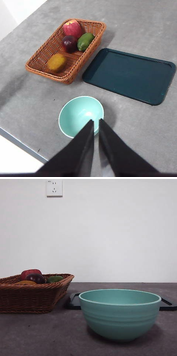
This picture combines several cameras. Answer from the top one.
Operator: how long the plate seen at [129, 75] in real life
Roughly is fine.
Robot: 27 cm
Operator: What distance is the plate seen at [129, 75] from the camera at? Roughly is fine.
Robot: 56 cm
